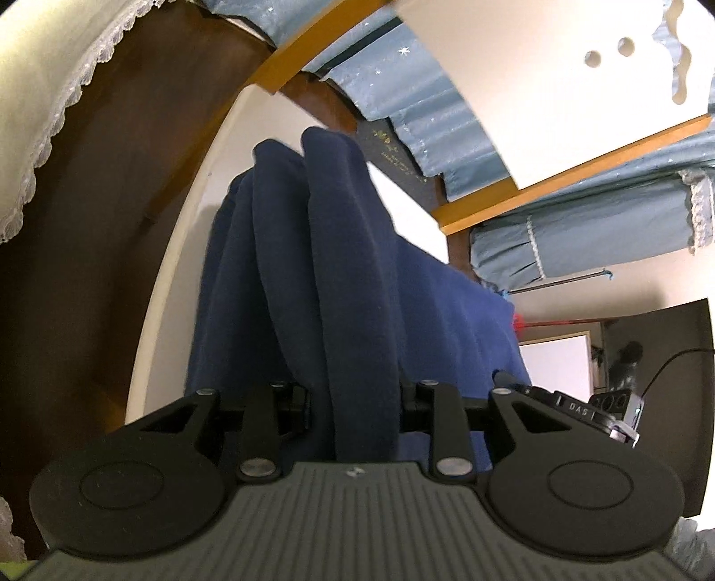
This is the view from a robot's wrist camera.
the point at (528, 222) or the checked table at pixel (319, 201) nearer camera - Not in view
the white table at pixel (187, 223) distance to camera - 17.8 centimetres
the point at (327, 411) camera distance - 10.5 centimetres
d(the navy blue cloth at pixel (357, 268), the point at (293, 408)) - 5.1 centimetres
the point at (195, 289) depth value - 17.5 centimetres
